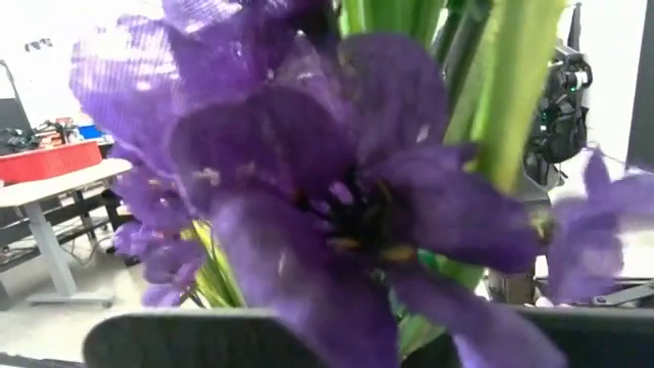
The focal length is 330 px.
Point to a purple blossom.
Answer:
(327, 175)

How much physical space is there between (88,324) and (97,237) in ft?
5.319

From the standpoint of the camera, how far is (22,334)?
1.980 meters

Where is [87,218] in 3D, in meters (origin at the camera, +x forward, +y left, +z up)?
(3.132, 2.308, -0.299)

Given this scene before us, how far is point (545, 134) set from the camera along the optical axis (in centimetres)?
140.8

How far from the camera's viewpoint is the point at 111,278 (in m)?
2.557

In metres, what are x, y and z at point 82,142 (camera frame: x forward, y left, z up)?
(2.591, 1.951, 0.350)

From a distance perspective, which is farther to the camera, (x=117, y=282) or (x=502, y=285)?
(x=117, y=282)

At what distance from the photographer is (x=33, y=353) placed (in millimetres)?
1806

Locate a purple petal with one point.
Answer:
(337, 306)

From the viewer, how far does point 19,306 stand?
2.310 metres

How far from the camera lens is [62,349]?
1.817 m

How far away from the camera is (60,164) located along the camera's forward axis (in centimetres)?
238.7

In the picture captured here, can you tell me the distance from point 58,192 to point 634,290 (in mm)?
2546

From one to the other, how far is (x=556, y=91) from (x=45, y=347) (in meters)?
2.831

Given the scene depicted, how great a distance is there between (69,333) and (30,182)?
109.7cm

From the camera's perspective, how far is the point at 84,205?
2841 mm
